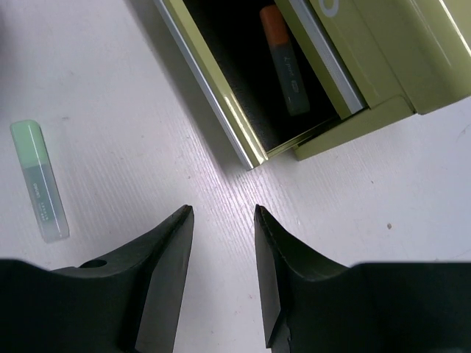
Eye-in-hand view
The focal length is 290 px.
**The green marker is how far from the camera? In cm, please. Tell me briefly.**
It's 26.9 cm away.

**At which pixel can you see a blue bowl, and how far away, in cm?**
I can't spot any blue bowl.

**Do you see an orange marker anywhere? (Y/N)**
Y

